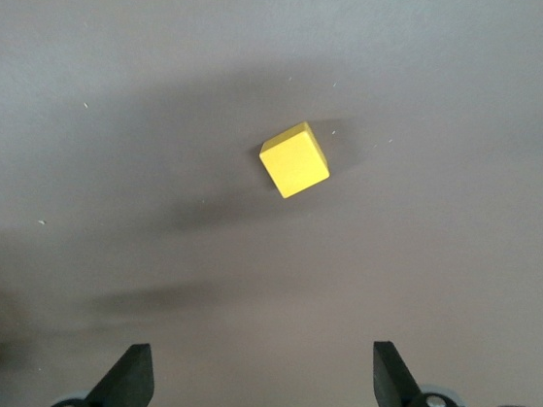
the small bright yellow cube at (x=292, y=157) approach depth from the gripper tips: 0.199 meters
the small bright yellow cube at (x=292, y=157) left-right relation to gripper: Right
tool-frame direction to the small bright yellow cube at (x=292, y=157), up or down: Up
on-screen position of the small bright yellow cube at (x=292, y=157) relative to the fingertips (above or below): Above
